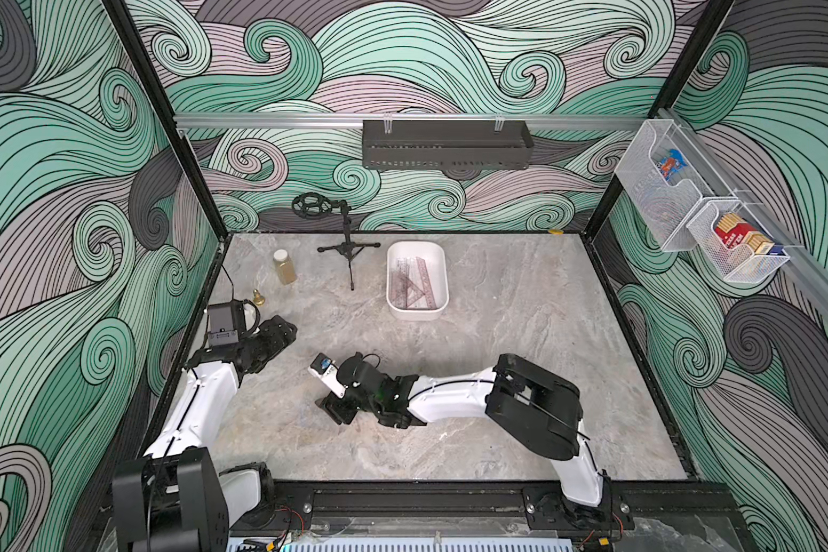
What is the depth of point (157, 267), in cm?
94.2
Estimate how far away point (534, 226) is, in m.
1.27
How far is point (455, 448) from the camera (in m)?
0.82
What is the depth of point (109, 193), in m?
0.78
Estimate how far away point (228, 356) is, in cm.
60.0
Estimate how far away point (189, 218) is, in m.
1.10
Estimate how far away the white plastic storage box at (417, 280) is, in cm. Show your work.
Real size: about 23.5 cm
Endpoints: (417, 240), (417, 320)
Size in the image = 320 - 240 = 80 px
Focal length: about 390 px
Depth = focal length * real size / size in the image = 390 * 23.5 / 80 = 114.6 cm
